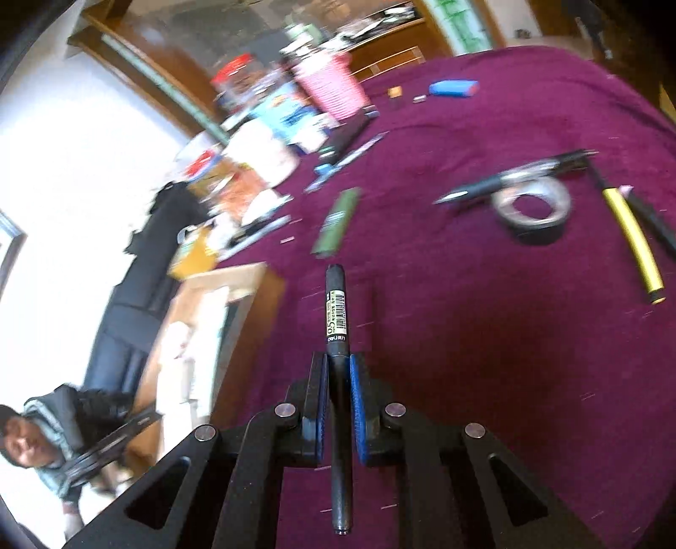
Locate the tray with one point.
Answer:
[203,321]

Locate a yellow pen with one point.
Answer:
(634, 245)

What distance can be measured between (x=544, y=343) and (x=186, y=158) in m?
0.59

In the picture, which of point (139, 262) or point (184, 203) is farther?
point (184, 203)

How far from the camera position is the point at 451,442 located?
0.211ft

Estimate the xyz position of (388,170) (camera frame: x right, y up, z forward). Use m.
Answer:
(0.059, 0.130, 0.254)

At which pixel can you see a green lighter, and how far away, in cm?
(338,222), 23.9 cm

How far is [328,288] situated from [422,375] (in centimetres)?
7.4

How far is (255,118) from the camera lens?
391 millimetres

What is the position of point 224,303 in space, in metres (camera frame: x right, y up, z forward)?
(-0.132, -0.016, 0.294)

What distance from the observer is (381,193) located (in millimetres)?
241

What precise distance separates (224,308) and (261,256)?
0.259ft

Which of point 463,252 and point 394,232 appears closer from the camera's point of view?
point 463,252

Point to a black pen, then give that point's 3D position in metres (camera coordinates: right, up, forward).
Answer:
(336,313), at (0.001, -0.011, 0.131)

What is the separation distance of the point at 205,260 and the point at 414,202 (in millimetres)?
342

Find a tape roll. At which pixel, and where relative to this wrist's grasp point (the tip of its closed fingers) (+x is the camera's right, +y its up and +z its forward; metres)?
(530, 207), offset (0.141, 0.096, 0.010)

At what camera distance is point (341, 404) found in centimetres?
10.7

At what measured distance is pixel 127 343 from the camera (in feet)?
3.00

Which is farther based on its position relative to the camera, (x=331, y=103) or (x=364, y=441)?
(x=331, y=103)

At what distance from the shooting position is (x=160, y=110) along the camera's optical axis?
3.439 ft

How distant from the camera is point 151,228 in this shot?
1.10m

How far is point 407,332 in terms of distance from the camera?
0.520 feet
